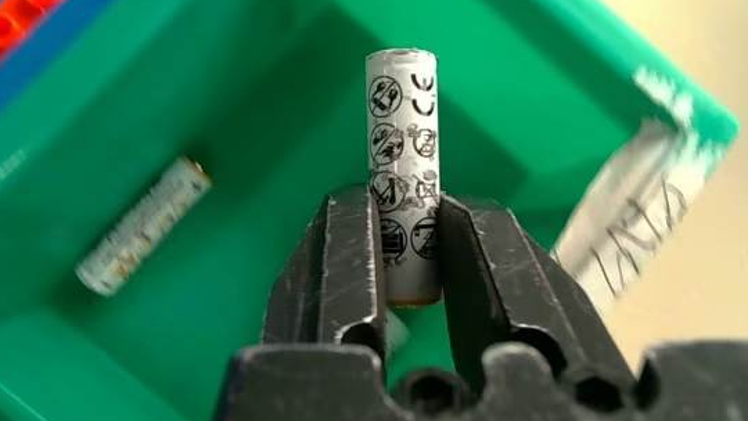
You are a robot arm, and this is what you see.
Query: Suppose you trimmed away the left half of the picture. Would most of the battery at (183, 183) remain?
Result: no
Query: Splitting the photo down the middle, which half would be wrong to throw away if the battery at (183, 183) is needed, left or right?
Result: left
